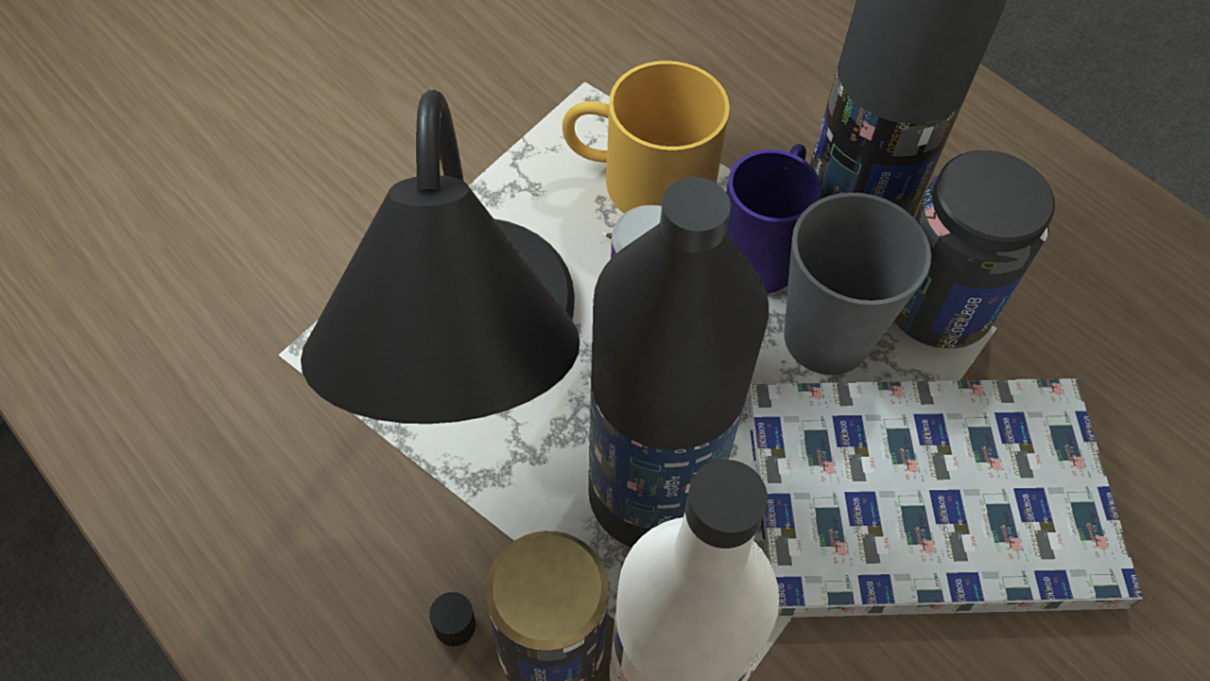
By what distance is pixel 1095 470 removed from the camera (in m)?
0.728

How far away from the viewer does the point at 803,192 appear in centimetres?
79.1

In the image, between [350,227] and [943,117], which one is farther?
[350,227]

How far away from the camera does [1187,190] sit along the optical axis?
1.861 meters

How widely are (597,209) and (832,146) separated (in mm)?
196

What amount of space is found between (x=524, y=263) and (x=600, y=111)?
0.935 feet

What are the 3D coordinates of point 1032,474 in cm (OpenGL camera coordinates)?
(28.9, -9.0, -72.5)

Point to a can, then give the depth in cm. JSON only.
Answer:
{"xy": [548, 608], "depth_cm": 56.8}

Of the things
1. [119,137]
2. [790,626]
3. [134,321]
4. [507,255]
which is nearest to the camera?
[507,255]

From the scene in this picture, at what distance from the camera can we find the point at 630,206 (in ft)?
2.771

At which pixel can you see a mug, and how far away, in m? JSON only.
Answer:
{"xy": [774, 197], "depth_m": 0.817}

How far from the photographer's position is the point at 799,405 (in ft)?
2.455

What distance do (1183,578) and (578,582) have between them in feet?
1.384

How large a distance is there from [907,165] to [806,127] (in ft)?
0.603

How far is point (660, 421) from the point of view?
0.552 metres

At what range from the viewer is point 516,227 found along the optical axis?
0.826 m

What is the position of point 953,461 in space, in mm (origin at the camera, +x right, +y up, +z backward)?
(236, -82, -729)

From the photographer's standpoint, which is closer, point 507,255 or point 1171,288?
point 507,255

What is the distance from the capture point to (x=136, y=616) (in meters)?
1.433
